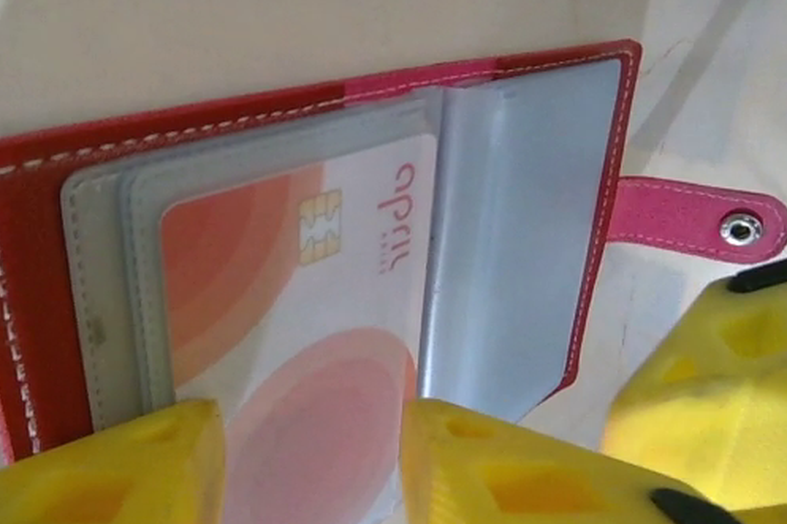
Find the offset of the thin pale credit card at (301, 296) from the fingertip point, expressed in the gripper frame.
0.002m to the left, then 0.015m up, then 0.014m forward.
